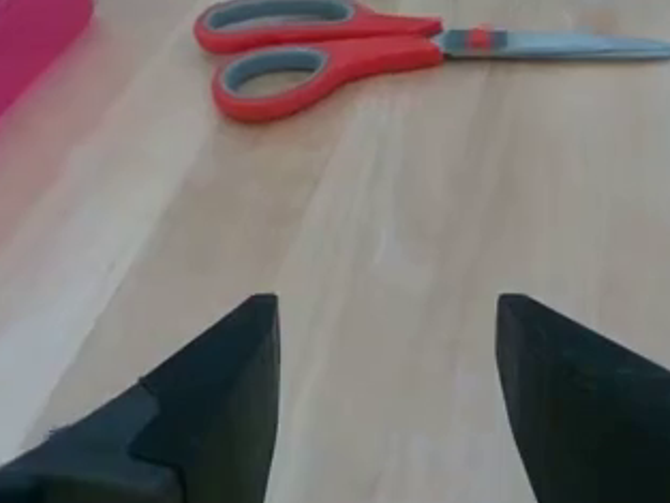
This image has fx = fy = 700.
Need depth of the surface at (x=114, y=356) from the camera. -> 19.9 cm.
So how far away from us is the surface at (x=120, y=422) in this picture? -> 6.8 cm.
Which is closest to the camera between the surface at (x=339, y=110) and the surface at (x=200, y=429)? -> The surface at (x=200, y=429).
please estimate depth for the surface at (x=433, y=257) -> 21.2 cm.
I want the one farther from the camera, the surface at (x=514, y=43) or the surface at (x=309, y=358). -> The surface at (x=514, y=43).
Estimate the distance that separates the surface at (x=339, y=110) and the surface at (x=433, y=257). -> 7.7 cm.
